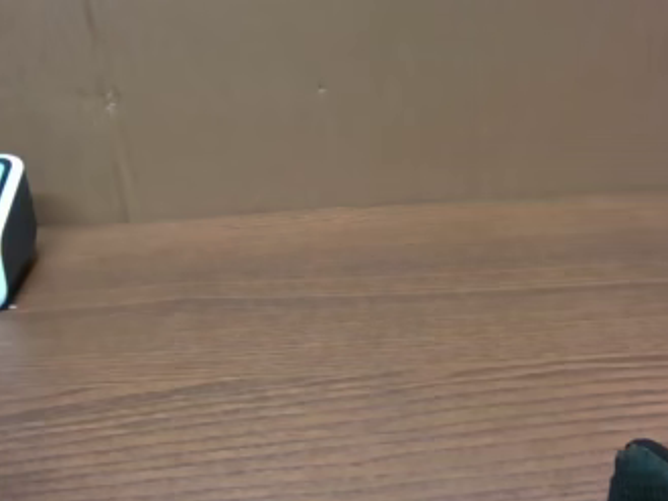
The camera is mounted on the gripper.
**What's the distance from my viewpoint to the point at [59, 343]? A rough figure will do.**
18 in

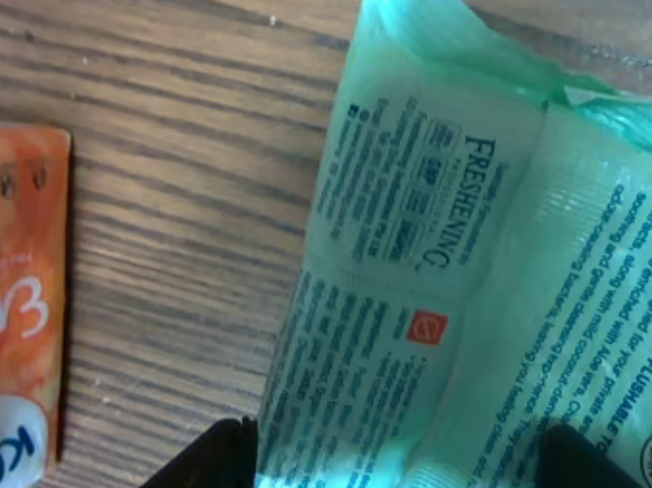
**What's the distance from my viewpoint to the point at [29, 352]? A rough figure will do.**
5 in

